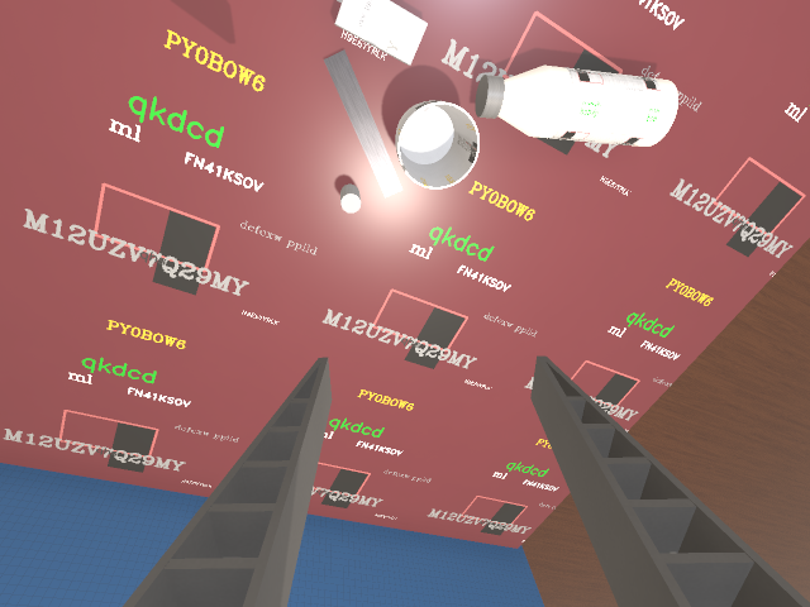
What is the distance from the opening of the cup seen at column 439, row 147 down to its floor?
5.5 cm.
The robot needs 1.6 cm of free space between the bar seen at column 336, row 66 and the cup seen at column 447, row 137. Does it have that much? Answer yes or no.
No.
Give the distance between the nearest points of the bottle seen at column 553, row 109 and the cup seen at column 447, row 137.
1.2 cm.
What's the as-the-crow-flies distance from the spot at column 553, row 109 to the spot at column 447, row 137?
8.8 cm.
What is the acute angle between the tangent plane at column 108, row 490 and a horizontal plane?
90°.
